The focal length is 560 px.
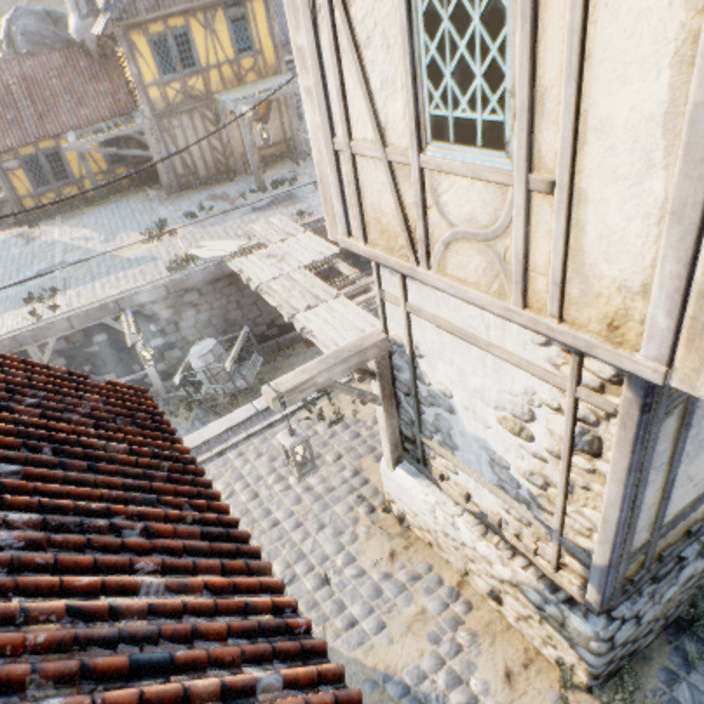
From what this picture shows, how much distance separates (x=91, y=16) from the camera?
2329cm

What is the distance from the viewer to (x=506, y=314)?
14.0 ft

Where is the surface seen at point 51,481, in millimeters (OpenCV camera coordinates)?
(-2084, 902, 3629)

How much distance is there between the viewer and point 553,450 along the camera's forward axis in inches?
192

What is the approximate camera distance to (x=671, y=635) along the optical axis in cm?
604

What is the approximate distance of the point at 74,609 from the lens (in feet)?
8.60

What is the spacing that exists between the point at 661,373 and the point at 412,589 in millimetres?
4616

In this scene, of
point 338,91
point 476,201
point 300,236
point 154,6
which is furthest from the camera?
point 154,6

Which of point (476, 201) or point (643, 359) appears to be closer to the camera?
point (643, 359)

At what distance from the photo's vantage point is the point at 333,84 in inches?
192

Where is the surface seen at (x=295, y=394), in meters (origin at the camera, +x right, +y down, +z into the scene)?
(-0.61, 0.46, 5.76)

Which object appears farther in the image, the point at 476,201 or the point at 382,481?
the point at 382,481

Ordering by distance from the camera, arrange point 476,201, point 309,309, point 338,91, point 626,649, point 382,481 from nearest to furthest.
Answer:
point 476,201, point 338,91, point 626,649, point 382,481, point 309,309

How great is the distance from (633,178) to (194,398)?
1408cm

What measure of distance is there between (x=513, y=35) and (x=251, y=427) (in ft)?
25.6

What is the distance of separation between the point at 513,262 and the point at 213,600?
9.74ft

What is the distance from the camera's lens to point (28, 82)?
23099mm

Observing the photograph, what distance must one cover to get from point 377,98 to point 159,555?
12.2ft

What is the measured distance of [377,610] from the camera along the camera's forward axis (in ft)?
21.9

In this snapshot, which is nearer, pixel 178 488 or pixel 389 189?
pixel 178 488

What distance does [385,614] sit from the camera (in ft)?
21.7

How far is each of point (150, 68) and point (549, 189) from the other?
21.7m

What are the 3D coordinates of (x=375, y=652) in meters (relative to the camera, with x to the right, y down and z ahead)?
(0.26, 3.51, 6.25)
